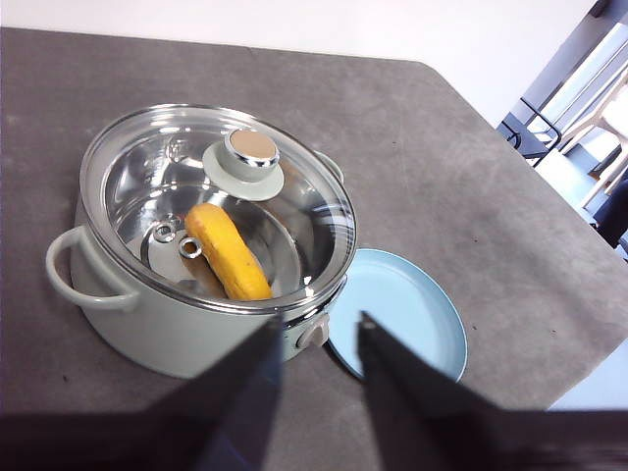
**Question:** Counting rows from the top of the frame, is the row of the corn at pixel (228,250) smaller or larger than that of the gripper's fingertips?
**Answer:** smaller

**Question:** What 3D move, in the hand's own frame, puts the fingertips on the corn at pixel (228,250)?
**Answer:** left by 3.4 inches, down by 3.3 inches, forward by 10.2 inches

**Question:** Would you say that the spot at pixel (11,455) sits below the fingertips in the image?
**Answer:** yep

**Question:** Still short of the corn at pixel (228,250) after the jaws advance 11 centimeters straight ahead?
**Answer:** yep

